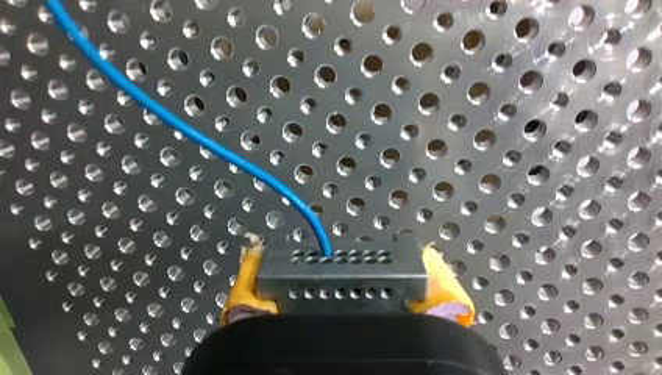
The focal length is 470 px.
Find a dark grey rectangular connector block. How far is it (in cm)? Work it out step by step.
Pixel: (364, 282)
Edge pixels: (257, 279), (426, 272)
Size in the image = √((426 - 257)² + (279 - 272)²) = 169 px
True size ≈ 4.0 cm
Depth = focal length × true size / size in the image = 470 × 4.0 / 169 = 11.1 cm
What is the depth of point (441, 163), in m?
0.207
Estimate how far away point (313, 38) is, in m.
0.192
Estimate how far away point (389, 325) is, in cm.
8.1
